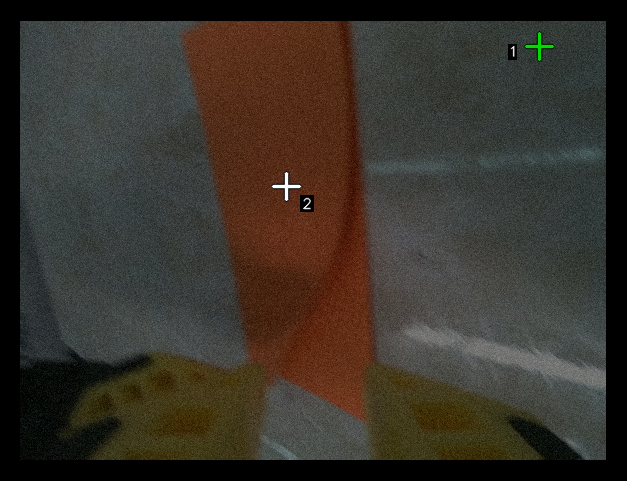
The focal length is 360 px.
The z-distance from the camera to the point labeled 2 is 6.8 in.
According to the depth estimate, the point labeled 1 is 3.9 in from the camera.
